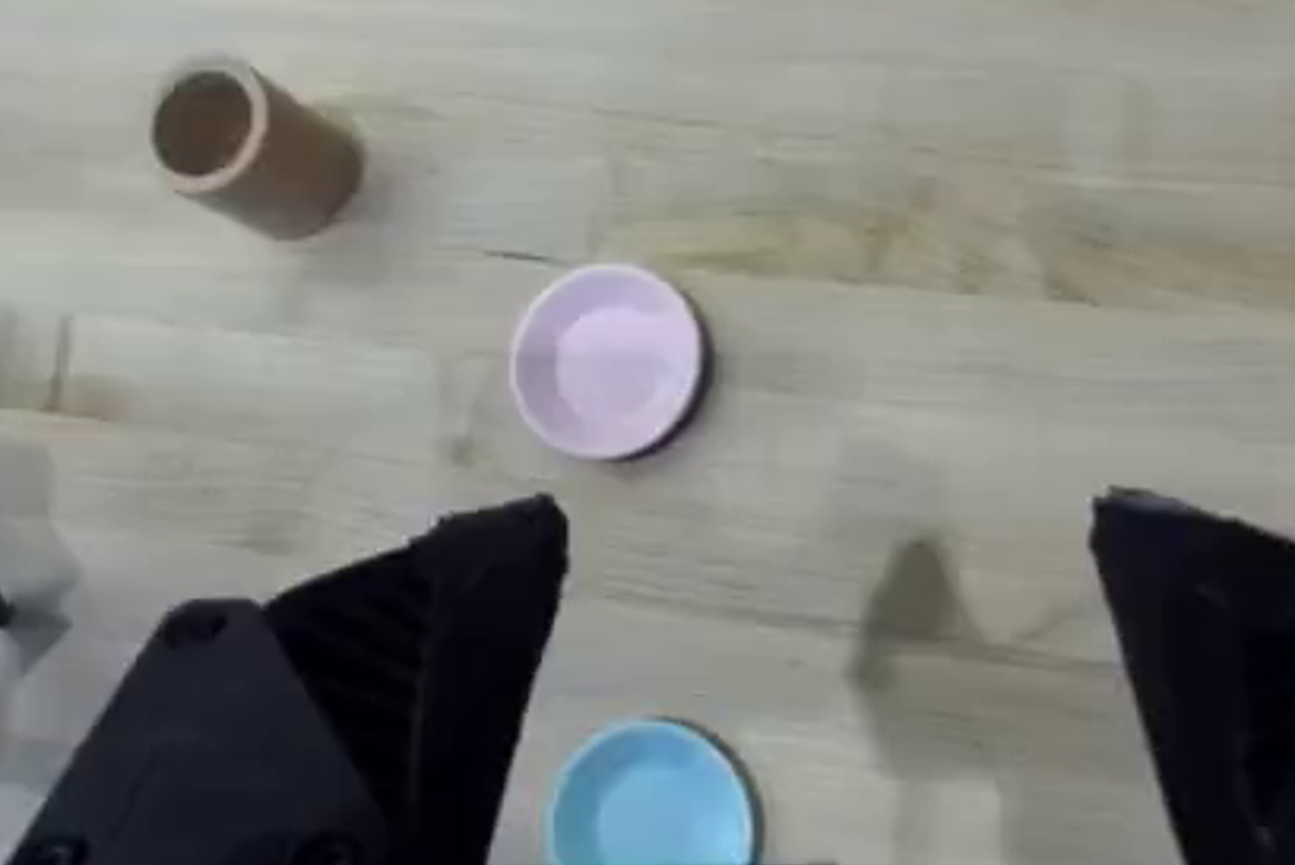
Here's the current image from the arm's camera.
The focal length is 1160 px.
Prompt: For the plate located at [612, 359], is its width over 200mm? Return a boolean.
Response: false

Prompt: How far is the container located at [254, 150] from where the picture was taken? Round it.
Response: 45cm

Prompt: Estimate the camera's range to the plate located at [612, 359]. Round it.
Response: 46cm

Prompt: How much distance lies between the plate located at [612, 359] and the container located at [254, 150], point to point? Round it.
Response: 16cm

